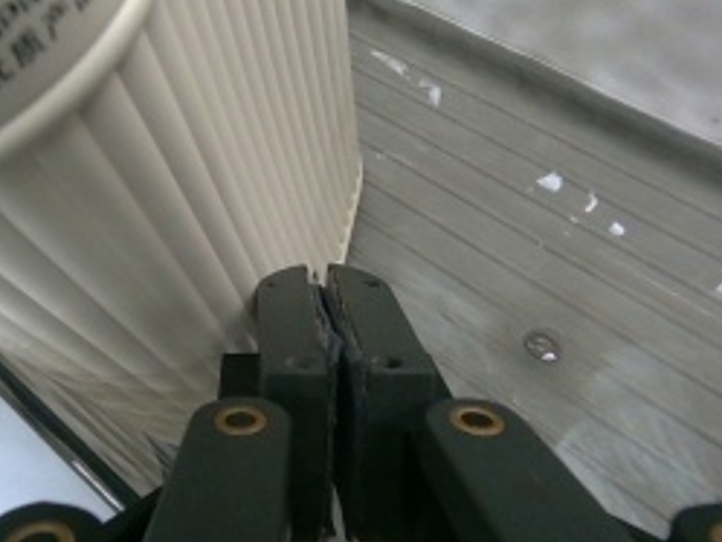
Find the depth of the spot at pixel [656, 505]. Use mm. 143 millimeters.
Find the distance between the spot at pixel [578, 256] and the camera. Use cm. 16.6 centimeters.
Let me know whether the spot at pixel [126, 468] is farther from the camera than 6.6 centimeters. Yes.
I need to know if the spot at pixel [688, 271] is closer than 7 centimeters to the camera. No.
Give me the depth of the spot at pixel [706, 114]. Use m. 0.174 meters.
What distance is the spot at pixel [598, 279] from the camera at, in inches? 6.5 inches.
